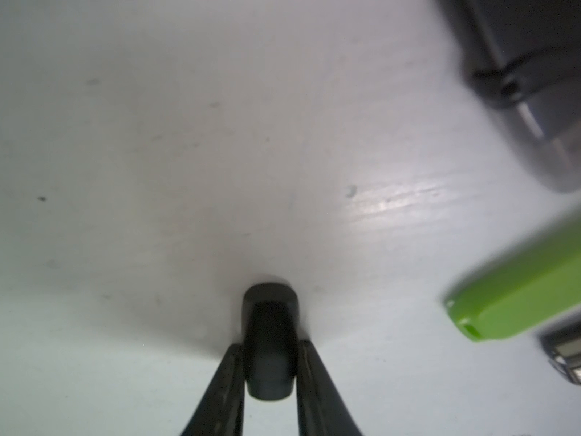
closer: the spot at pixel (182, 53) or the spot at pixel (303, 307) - the spot at pixel (182, 53)
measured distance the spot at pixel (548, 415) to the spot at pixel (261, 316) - 6.2 inches
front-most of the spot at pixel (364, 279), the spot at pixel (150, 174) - the spot at pixel (150, 174)
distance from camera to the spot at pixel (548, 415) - 5.0 inches
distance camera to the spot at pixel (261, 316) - 2.8 inches
